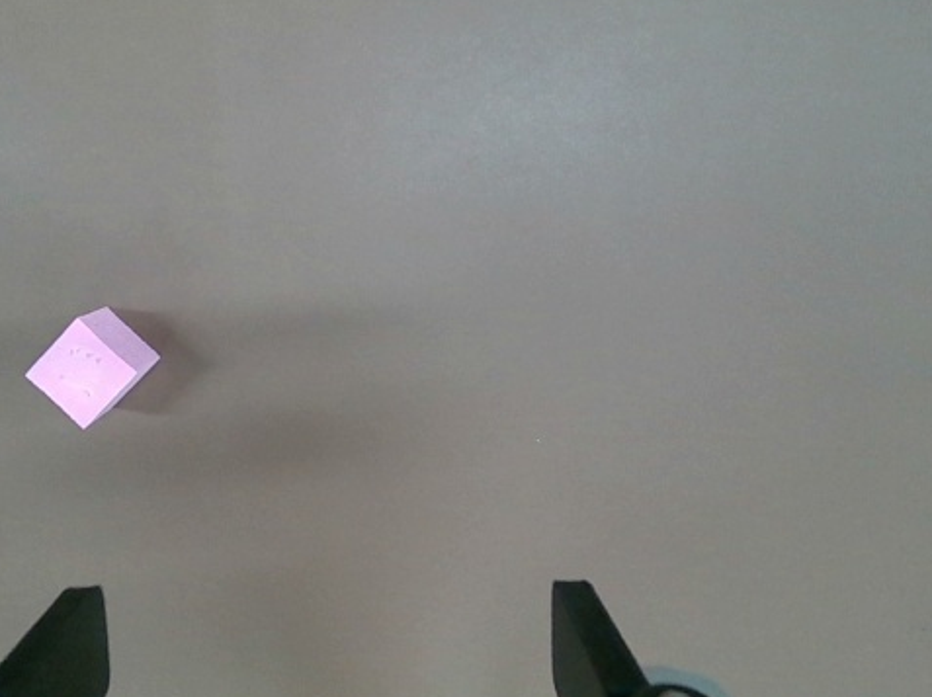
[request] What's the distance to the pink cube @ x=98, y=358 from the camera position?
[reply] Somewhere near 55.8 cm.
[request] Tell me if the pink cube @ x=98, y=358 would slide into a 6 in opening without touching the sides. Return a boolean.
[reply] true
